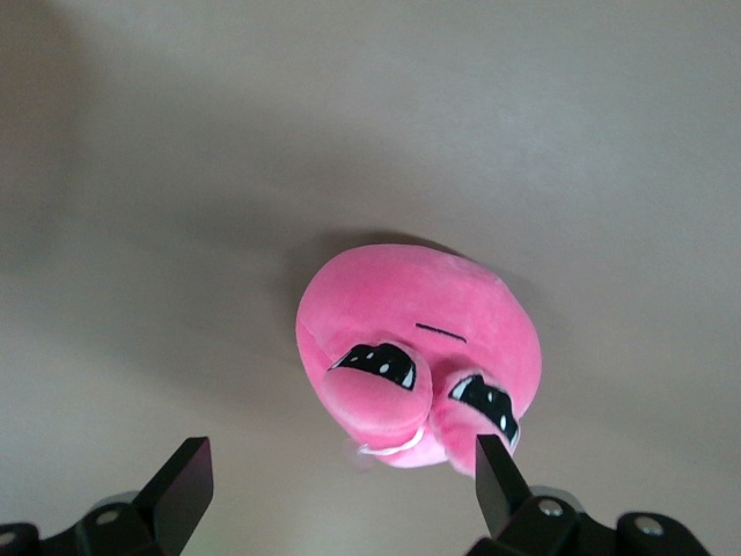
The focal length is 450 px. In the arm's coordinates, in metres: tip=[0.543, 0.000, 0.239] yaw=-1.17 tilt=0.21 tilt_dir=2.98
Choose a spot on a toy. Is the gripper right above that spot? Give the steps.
Toy: at (420, 350)
Going straight down, the gripper lands at: (374, 321)
Gap right in the image: about 0.029 m
Gap up in the image: about -0.014 m
Image right, in the arm's axes = (cos(yaw), sin(yaw)) = (cos(-1.17), sin(-1.17)) = (0.390, -0.921)
Image up, in the arm's axes = (-sin(yaw), cos(yaw)) = (0.921, 0.390)
Move = gap right * image right + gap up * image up = 0.029 * (0.390, -0.921) + (-0.014) * (0.921, 0.390) = (-0.002, -0.032) m
Goal = tip + move = (0.543, 0.000) + (-0.002, -0.032) = (0.541, -0.032) m
Distance to move = sqrt((-0.002)^2 + (-0.032)^2) = 0.032 m
Lined up (within 0.02 m)? 0.032 >= 0.02, so no
